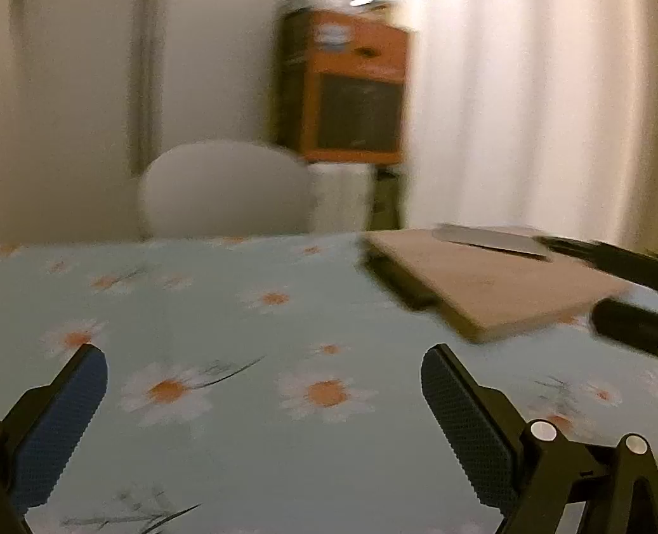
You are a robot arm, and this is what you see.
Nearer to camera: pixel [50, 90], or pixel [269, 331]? pixel [269, 331]
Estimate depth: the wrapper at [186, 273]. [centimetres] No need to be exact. wrapper not visible
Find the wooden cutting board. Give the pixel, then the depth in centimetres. [485, 288], 40 cm
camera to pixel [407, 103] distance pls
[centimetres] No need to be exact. 139
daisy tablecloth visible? yes
